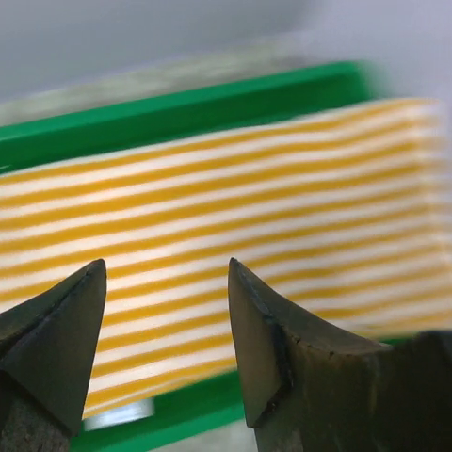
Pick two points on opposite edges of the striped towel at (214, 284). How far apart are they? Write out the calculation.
True size ≈ 18.5 cm
Edge pixels: (187, 139), (230, 368)
Size in pixels = √((230 - 187)² + (368 - 139)²) = 233 px
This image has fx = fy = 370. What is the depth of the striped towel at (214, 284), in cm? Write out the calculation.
Distance = focal length · true size / size in pixels = 370 · 18.5 / 233 = 29.4 cm
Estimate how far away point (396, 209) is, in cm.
29.8
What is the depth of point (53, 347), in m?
0.087
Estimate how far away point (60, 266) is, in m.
0.279
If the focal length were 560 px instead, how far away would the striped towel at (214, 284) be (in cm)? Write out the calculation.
Distance = focal length · true size / size in pixels = 560 · 18.5 / 233 = 44.5 cm
